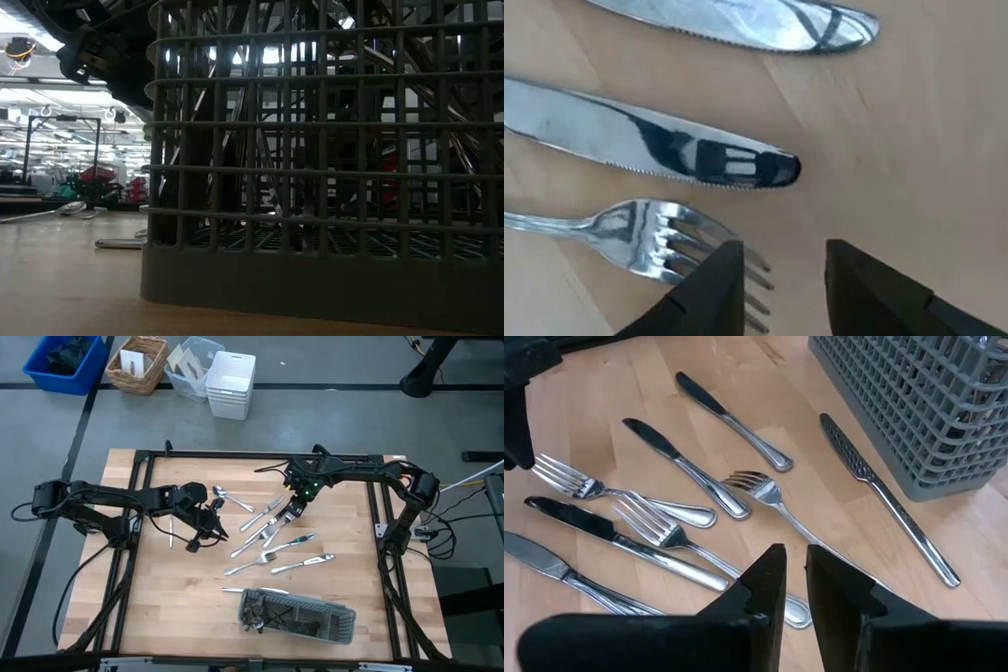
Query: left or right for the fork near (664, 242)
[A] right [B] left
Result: B
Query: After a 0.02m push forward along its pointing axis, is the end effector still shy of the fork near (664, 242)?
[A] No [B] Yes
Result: B
